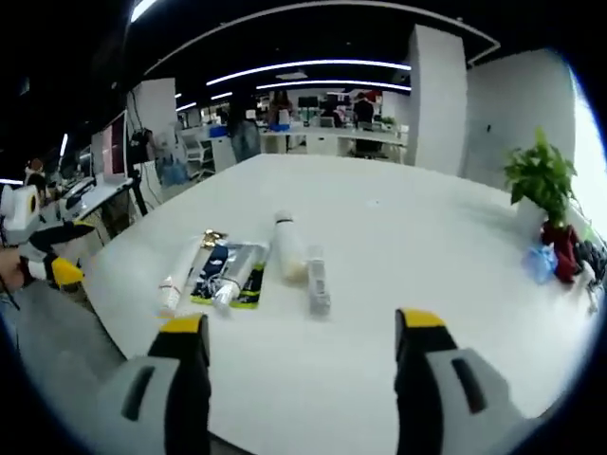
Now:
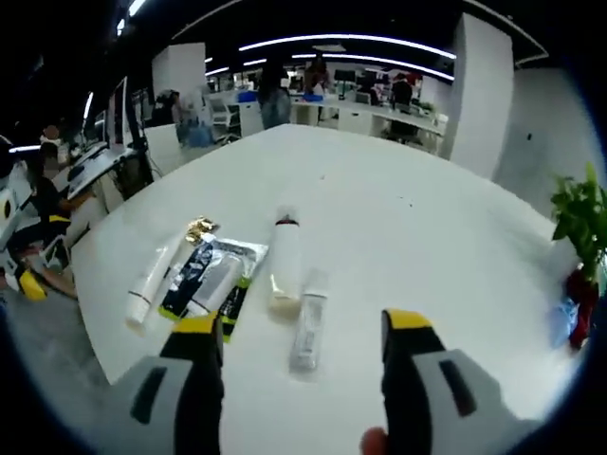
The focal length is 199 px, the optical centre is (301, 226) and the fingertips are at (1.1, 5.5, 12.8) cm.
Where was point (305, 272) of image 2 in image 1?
[306, 248]
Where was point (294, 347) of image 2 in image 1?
[309, 298]
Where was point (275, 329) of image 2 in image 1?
[292, 291]
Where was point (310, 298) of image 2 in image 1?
[314, 262]
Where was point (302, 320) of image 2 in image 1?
[310, 279]
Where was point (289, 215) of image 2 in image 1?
[285, 216]
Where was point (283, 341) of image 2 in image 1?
[300, 297]
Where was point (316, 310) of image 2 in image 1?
[319, 268]
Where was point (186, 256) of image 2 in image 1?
[205, 257]
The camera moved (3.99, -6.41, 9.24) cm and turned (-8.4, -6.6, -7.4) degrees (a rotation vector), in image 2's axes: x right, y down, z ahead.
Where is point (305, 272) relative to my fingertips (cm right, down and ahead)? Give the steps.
Same point in image 1: (306, 248)
Lens distortion: small
Corrected for the turn = (306, 248) rotated by (8.4, 6.6, 7.4) degrees = (328, 221)
Parallax in y = 221 − 272 = -51 px
Pixels from centre = 221 − 226 = -5 px
Depth = (focal length × move down − pixels from centre × move ahead) / parallax = (199 × (-6.41) − (-5) × 9.24) / (-51) = (-1275.59 − (-46.2)) / (-51) = -1229.39 / (-51) = 24.1 cm
Right of the camera = (x − centre x) × depth / focal length = (305 − 301) × 24.1 / 199 = 0.5 cm
Down from the camera = (y − centre y) × depth / focal length = (272 − 226) × 24.1 / 199 = 5.6 cm
From the fingertips = (right, down, depth) − fingertips = (0.5, 5.6, 24.1) − (1.1, 5.5, 12.8) = (-0.6, 0.1, 11.3) cm
Between the fingers? no
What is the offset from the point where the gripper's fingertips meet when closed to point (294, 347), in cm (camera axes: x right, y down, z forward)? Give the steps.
Same point in image 1: (309, 298)
Lens distortion: too large to triangulate
Depth by eye ≈ 18.5 cm
Right of the camera ≈ -0.8 cm
Down from the camera ≈ 13.0 cm
From the fingertips = (right, down, depth) − fingertips = (-0.8, 13.0, 18.5) − (1.1, 5.5, 12.8) = (-1.9, 7.5, 5.7) cm
Between the fingers? no
